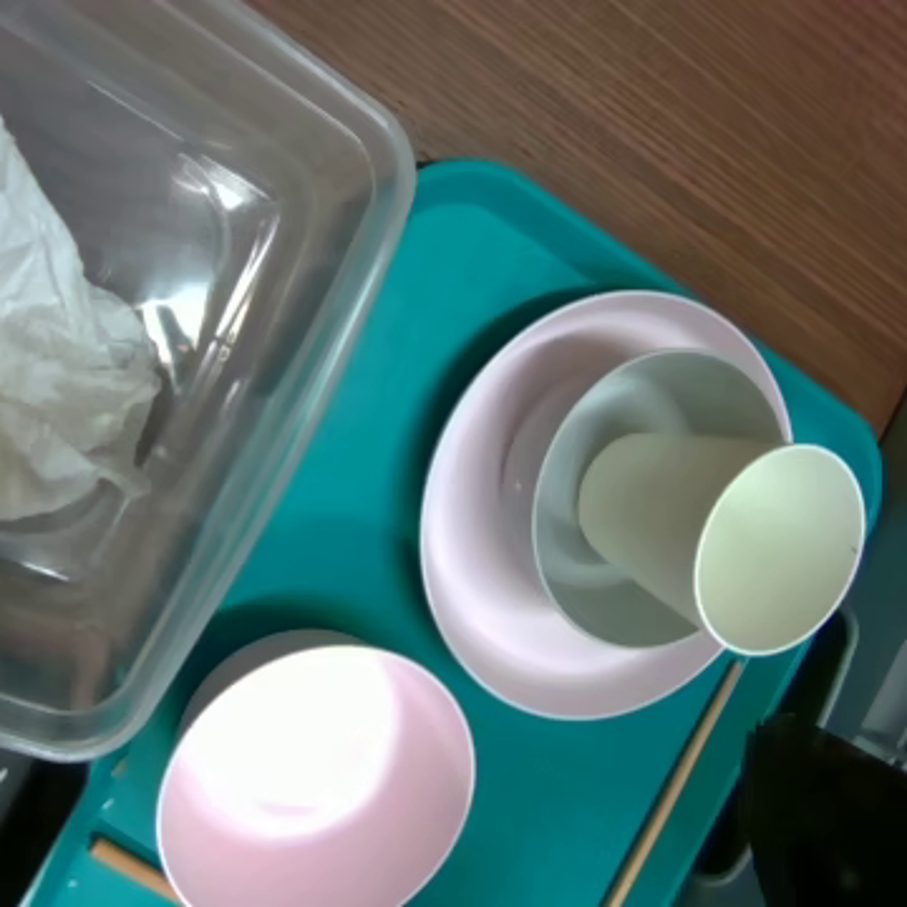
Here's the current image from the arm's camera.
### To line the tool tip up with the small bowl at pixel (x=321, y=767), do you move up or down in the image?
Down

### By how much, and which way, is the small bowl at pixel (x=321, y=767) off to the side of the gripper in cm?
Left 1.4 centimetres

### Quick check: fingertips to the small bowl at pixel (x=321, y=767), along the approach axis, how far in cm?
17.5 centimetres

